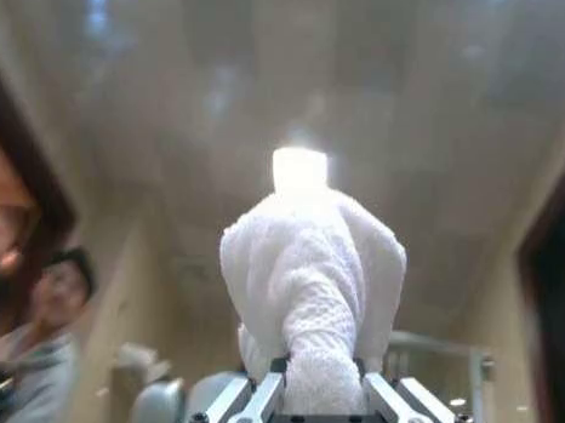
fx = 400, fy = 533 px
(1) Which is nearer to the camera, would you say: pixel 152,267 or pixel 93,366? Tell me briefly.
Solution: Pixel 93,366, I think.
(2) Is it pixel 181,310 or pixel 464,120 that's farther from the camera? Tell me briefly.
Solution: Pixel 181,310 lies farther out.
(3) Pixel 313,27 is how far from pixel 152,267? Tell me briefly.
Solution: Straight line: 153 centimeters.
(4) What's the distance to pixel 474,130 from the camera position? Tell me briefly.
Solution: That's 156 centimeters.
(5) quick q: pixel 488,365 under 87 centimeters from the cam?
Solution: Nope
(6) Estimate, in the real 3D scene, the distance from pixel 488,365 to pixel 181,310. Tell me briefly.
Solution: About 201 centimeters, straight-line.
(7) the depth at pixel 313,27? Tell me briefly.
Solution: 145 centimeters.
